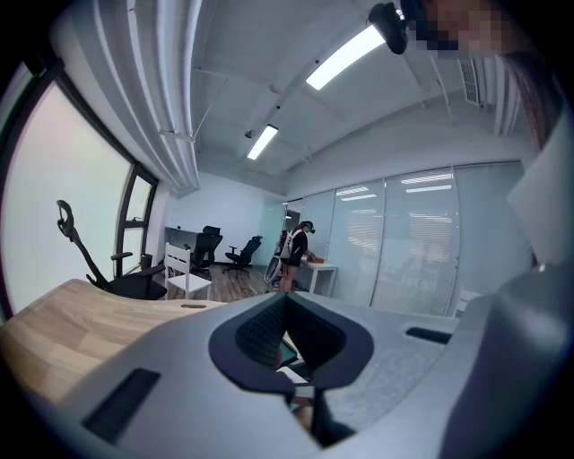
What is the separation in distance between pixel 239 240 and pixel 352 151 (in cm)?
378.5

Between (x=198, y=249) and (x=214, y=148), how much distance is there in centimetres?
298.0

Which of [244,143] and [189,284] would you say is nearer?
[189,284]

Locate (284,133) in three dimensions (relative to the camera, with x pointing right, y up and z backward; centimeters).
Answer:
(-4.9, 219.1, -276.7)

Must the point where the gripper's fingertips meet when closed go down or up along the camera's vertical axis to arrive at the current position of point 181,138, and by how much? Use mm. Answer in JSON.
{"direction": "up", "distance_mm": 1004}

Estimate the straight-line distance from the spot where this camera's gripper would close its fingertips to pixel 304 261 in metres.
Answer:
2.560

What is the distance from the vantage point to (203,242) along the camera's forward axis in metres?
2.270

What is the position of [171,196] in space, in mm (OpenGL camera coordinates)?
(-2764, 734, -2631)

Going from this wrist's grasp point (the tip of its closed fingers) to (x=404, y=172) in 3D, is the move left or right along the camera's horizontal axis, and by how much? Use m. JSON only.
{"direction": "right", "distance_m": 1.895}

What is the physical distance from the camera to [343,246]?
8.282ft

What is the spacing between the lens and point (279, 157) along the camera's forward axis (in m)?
3.822

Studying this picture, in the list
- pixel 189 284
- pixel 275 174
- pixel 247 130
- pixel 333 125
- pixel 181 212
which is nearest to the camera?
pixel 189 284

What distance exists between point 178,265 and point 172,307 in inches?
35.70

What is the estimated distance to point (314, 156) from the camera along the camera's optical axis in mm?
3711

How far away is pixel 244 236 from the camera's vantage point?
3.986 m

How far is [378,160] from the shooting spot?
210.8 cm

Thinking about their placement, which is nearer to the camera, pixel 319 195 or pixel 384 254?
pixel 384 254

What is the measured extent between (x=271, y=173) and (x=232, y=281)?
3.549m

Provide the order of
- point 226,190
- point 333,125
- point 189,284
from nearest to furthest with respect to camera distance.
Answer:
point 189,284, point 333,125, point 226,190

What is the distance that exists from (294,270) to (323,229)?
1.271m

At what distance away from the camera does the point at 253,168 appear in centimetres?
408.5

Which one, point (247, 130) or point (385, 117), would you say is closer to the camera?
point (385, 117)

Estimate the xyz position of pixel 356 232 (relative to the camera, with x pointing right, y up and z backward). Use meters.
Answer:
(1.295, -0.101, -2.350)

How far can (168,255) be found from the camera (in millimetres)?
1176

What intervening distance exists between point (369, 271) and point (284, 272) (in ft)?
4.797

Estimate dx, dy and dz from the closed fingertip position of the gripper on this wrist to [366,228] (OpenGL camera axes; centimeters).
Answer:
(140.3, 3.7, -208.9)

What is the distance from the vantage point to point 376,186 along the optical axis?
2129 millimetres
